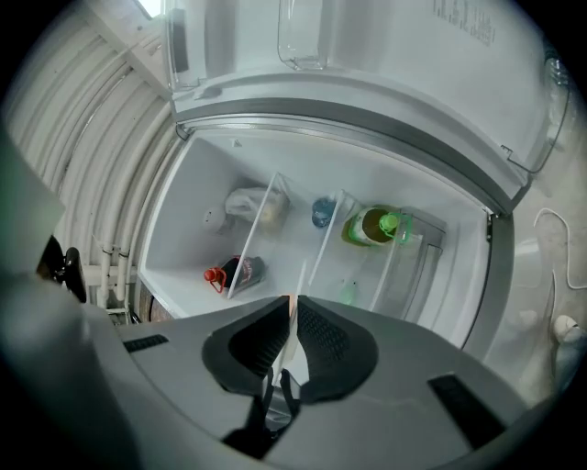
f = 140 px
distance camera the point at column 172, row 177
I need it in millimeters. 267 mm.
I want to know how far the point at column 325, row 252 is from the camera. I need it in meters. 0.404 m.
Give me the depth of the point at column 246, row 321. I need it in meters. 0.064 m.
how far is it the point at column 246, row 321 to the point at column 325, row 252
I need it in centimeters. 36.0 cm.
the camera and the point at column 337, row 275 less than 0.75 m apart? Yes.
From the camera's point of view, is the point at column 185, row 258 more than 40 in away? No.
